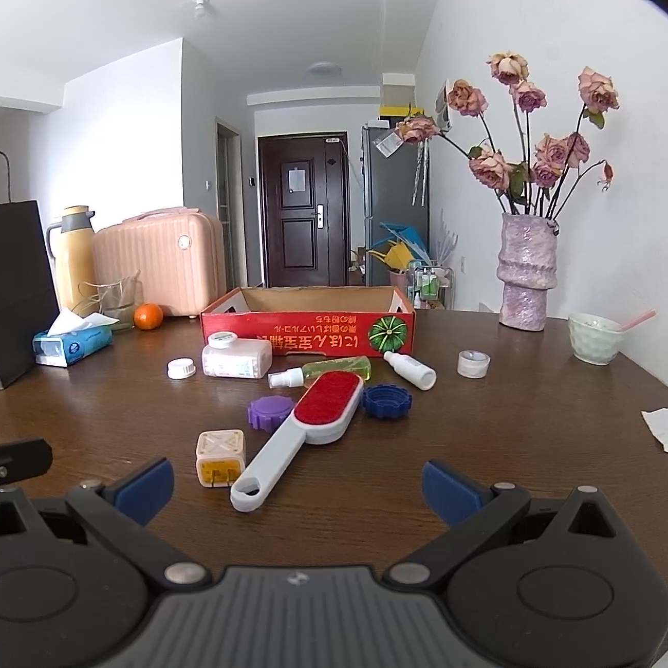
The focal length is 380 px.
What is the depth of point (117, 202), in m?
2.83
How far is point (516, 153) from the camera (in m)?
1.06
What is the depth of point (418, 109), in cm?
273.9
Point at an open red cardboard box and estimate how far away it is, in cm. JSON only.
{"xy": [309, 334], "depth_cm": 57.1}
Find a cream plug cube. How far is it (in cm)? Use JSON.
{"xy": [220, 455], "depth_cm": 29.9}
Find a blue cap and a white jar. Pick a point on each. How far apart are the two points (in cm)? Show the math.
Blue cap: pixel (387, 401), depth ≈ 41.3 cm
White jar: pixel (238, 357), depth ≈ 50.2 cm
Difference across the image ≈ 18.4 cm
Depth difference = 50.2 - 41.3 = 8.9 cm
Distance = √(difference across the image² + depth difference²) = √(18.4² + 8.9²) = 20.4 cm
